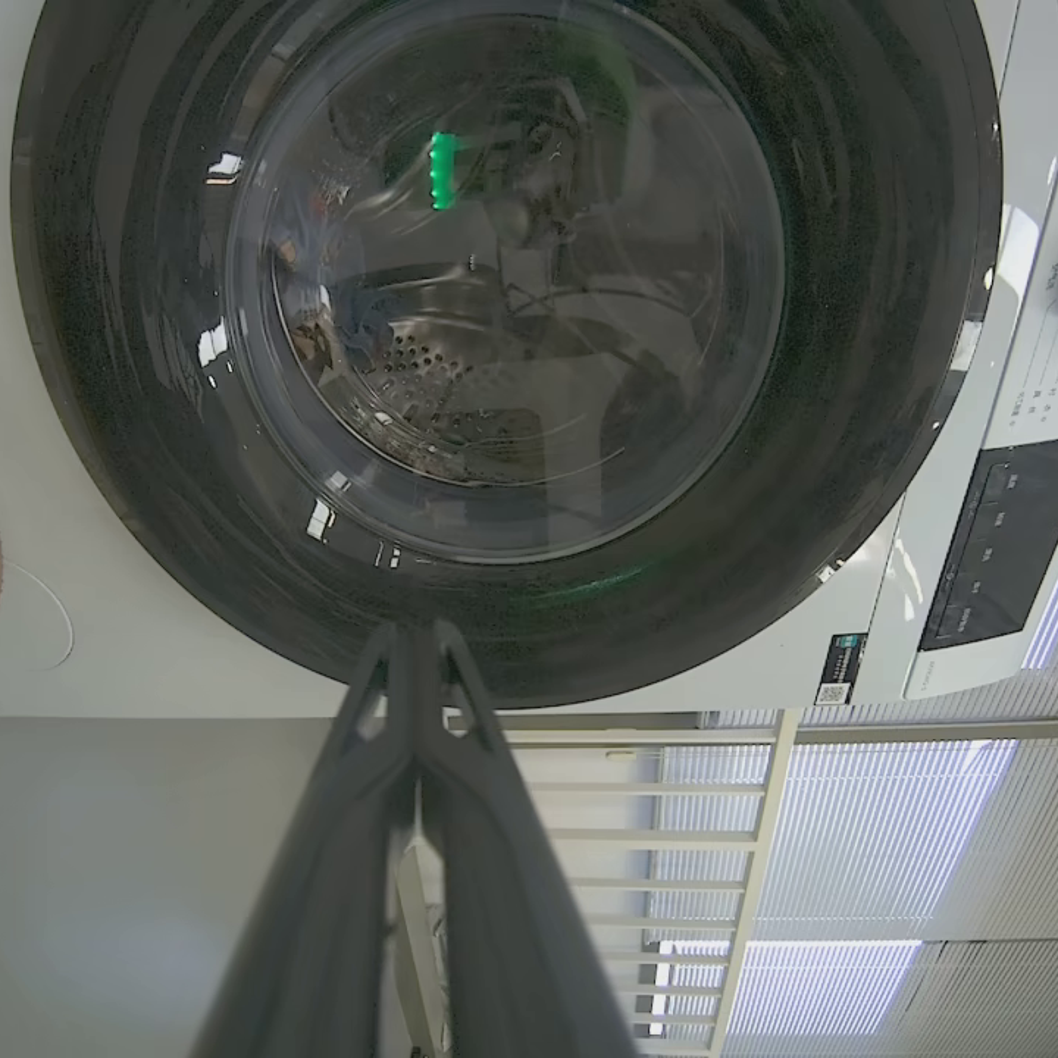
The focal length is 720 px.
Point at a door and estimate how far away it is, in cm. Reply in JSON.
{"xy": [156, 440], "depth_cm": 38.5}
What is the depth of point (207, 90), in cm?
31.7
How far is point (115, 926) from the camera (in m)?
0.78
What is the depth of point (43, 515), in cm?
46.6
